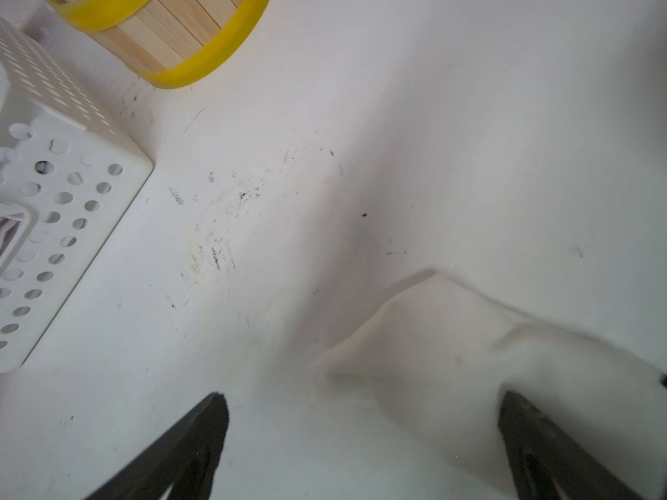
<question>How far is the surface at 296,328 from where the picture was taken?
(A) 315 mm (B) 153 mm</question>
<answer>B</answer>
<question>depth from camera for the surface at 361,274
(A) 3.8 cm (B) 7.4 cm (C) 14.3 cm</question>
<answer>C</answer>
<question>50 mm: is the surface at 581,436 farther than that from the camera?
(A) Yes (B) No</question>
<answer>A</answer>
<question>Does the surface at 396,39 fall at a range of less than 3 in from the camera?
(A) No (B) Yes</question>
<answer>A</answer>
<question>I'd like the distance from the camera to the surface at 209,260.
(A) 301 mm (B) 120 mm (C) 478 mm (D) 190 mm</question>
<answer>D</answer>
